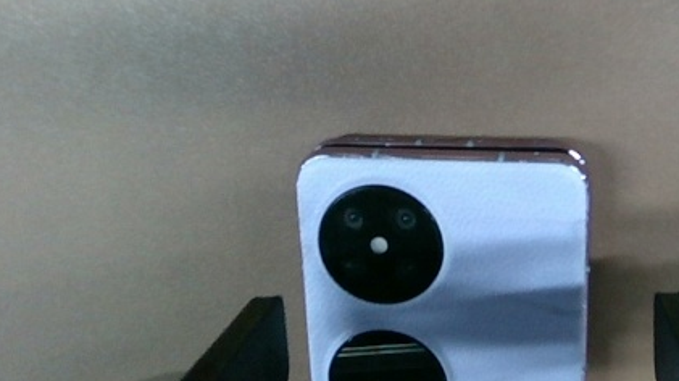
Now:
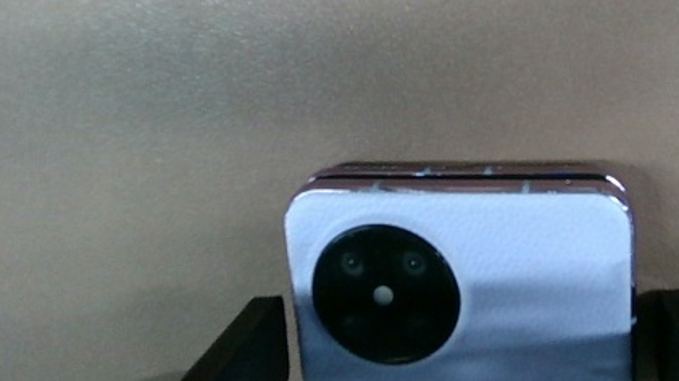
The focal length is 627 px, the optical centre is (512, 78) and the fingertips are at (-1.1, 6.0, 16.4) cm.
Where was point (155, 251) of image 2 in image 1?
[176, 208]
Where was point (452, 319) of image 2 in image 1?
[436, 266]
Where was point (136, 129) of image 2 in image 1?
[163, 101]
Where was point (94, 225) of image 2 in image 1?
[121, 184]
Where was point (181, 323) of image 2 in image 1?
[195, 274]
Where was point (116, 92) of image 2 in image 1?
[147, 68]
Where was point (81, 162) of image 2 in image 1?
[113, 128]
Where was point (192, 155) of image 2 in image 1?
[213, 125]
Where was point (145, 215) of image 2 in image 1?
[169, 176]
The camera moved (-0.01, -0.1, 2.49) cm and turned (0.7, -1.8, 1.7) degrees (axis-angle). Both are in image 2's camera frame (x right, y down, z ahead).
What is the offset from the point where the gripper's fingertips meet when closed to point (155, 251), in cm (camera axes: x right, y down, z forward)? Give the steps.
Match in image 1: (176, 208)
Lens distortion: small
With the camera's turn undone = (176, 208) rotated by (-0.7, 1.8, -1.7) degrees = (204, 223)
Shift in x = 204 - 155 = 49 px
Pixels from centre = 204 - 512 = -308 px
Depth = (focal length · move right - pixels from centre · move ahead) / shift = (627 · (-0.01) - (-308) · 2.49) / 49 = (-6.27 - (-766.92)) / 49 = 760.65 / 49 = 15.5 cm
Right of the camera = (x - centre x) · depth / focal length = (155 - 512) · 15.5 / 627 = -8.8 cm
Down from the camera = (y - centre y) · depth / focal length = (251 - 78) · 15.5 / 627 = 4.3 cm
Offset = (right, down, depth) - fingertips = (-8.8, 4.3, 15.5) - (-1.1, 6.0, 16.4) = (-7.7, -1.7, -0.9) cm
Between the fingers? no
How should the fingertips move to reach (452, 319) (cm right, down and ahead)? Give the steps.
Match in image 1: (436, 266)
Lens distortion: small
With the camera's turn undone = (436, 266) rotated by (-0.7, 1.8, -1.7) degrees = (461, 276)
Shift in y = 276 - 319 = -43 px
Pixels from centre = 276 - 78 = 198 px
Depth = (focal length · move down - pixels from centre · move ahead) / shift = (627 · (-0.1) - 198 · 2.49) / (-43) = (-62.7 - 493.02) / (-43) = -555.72 / (-43) = 12.9 cm
Right of the camera = (x - centre x) · depth / focal length = (452 - 512) · 12.9 / 627 = -1.2 cm
Down from the camera = (y - centre y) · depth / focal length = (319 - 78) · 12.9 / 627 = 5.0 cm
Offset = (right, down, depth) - fingertips = (-1.2, 5.0, 12.9) - (-1.1, 6.0, 16.4) = (-0.1, -1.0, -3.5) cm
Between the fingers? maybe
